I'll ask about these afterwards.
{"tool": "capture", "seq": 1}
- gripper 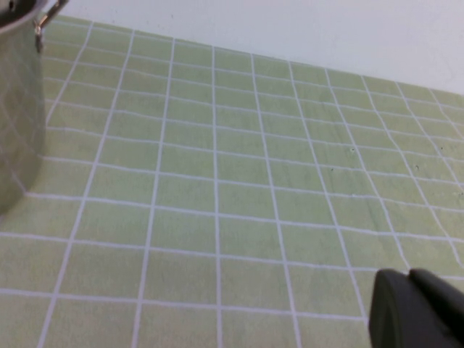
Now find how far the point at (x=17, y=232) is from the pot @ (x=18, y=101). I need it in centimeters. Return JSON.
{"answer_cm": 8.6}
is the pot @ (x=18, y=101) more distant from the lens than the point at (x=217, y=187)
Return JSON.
{"answer": false}
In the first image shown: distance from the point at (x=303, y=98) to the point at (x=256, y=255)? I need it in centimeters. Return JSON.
{"answer_cm": 25.2}
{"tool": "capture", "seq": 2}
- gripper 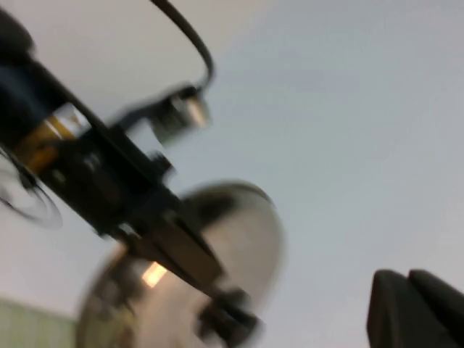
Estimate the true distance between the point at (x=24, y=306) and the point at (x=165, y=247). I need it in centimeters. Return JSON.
{"answer_cm": 53.6}
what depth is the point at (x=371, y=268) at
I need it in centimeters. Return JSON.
{"answer_cm": 67.6}
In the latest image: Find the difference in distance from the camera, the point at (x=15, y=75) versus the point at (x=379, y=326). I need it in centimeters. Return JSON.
{"answer_cm": 14.5}
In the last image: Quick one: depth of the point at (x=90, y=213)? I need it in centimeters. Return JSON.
{"answer_cm": 26.8}
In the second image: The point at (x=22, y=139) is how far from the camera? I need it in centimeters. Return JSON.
{"answer_cm": 24.8}
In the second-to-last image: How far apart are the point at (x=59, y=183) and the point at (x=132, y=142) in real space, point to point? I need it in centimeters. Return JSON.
{"answer_cm": 7.6}
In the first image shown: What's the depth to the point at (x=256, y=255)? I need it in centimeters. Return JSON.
{"answer_cm": 31.5}
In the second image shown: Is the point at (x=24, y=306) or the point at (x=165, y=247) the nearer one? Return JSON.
{"answer": "point at (x=165, y=247)"}
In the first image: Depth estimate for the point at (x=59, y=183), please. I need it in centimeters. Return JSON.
{"answer_cm": 32.8}
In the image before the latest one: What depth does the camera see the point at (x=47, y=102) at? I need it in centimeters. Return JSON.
{"answer_cm": 39.8}
